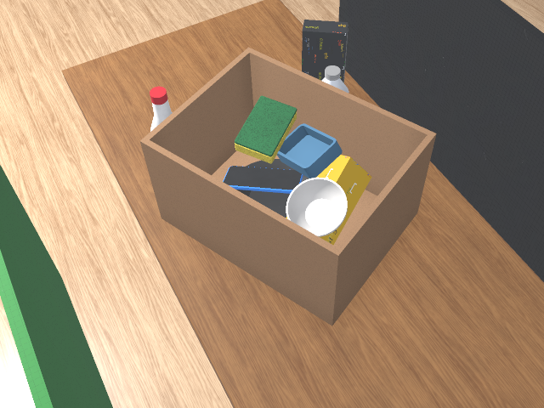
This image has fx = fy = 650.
Operator: Please tell me the depth of the sponge at 265,129 as seen from the camera. (in m)
Robot: 1.18 m
Operator: Could you work out the distance between the sponge at 265,129 and the box at 324,47? (in m)
Robot: 0.29 m
Operator: Which has the larger depth value, pixel 142,249 or the box at 324,47?
Robot: pixel 142,249
Operator: Tell me the distance between the phone at 263,178 and the tray at 308,150. (in m)
Robot: 0.11 m
